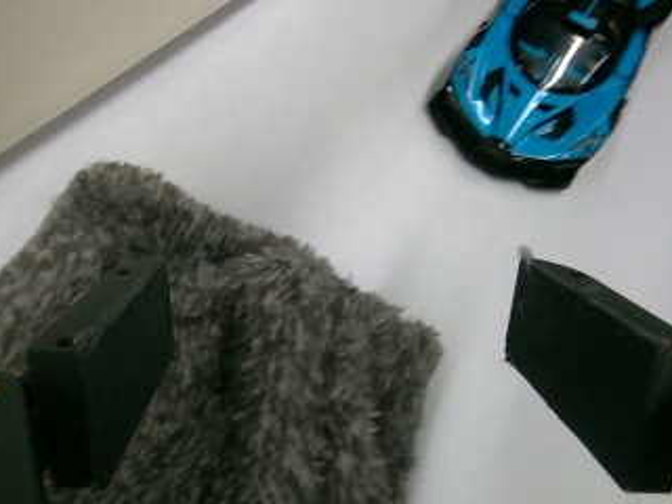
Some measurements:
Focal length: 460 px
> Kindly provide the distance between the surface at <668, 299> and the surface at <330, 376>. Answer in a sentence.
The surface at <330, 376> lies at a distance from the surface at <668, 299> of about 14.9 centimeters.
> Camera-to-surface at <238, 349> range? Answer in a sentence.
In camera coordinates, the surface at <238, 349> has a depth of 11.2 centimeters.
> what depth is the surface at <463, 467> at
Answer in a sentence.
The surface at <463, 467> sits 14.5 centimeters from the camera.
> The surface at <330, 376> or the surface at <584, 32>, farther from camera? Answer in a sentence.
From the camera's viewpoint, the farther of the surface at <330, 376> and the surface at <584, 32> is the surface at <584, 32>.
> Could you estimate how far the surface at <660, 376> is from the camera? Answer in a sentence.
Measured from the camera, the surface at <660, 376> is 6.5 centimeters away.
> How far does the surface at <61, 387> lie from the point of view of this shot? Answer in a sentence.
The distance between the lens and the surface at <61, 387> is 5.9 centimeters.
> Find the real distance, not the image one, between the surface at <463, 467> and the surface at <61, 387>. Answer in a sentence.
Going straight from the surface at <463, 467> to the surface at <61, 387> covers 12.5 centimeters.
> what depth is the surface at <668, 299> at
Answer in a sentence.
The estimated depth of the surface at <668, 299> from the camera is 18.5 centimeters.
